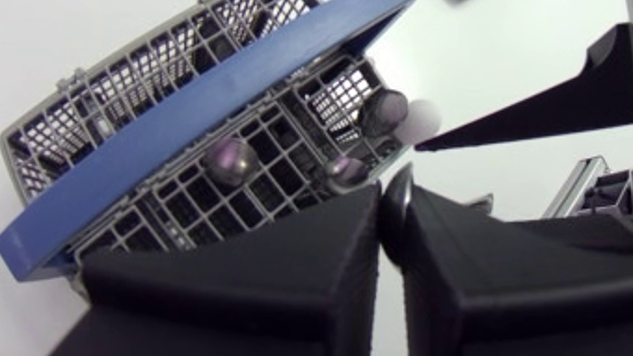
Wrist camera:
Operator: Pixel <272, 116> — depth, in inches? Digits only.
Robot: 9.5
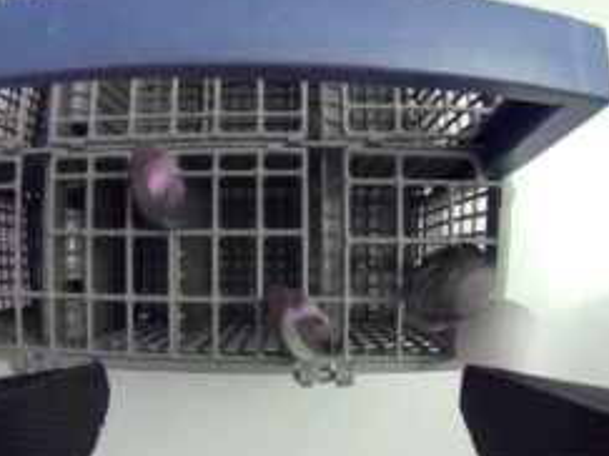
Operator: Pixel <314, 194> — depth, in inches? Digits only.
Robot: 7.5
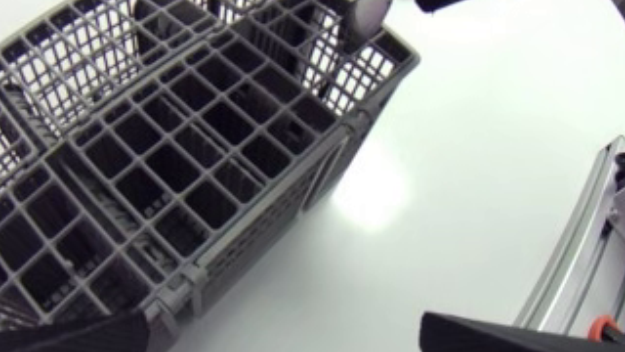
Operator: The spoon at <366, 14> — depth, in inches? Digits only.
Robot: 7.6
